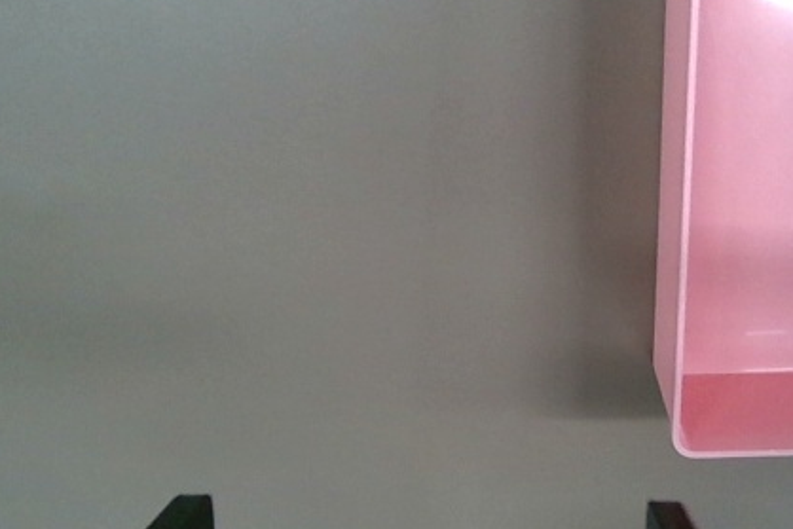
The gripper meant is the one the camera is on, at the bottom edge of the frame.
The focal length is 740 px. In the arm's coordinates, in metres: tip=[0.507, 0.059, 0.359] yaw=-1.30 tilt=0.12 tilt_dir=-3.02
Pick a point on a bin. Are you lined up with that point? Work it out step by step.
Bin: pixel (689, 169)
Where the gripper would land: (472, 213)
Offset right in the image ≈ 0.123 m
Offset up in the image ≈ 0.044 m
Image right, in the arm's axes = (cos(yaw), sin(yaw)) = (cos(-1.30), sin(-1.30)) = (0.267, -0.964)
Image up, in the arm's axes = (-sin(yaw), cos(yaw)) = (0.964, 0.267)
Move = offset right · image right + offset up · image up = 0.123 · (0.267, -0.964) + 0.044 · (0.964, 0.267) = (0.075, -0.107) m
New position = tip + move = (0.507, 0.059) + (0.075, -0.107) = (0.582, -0.048) m
Length of the move = √(0.075² + (-0.107)²) = 0.131 m
Lined up (within 0.02 m)? 0.131 ≥ 0.02, so no
